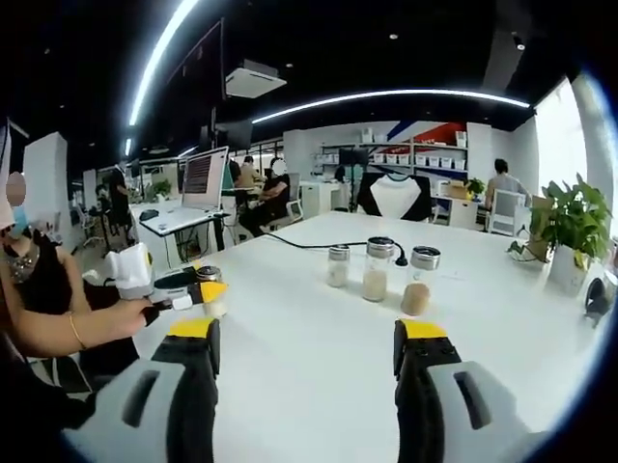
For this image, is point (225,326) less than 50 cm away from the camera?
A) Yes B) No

A) Yes

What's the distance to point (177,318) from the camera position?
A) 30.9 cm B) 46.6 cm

A) 30.9 cm

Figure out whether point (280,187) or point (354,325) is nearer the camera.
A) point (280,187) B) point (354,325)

B) point (354,325)

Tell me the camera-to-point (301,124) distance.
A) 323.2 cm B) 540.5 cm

B) 540.5 cm

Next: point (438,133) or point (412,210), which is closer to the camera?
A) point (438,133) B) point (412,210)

B) point (412,210)

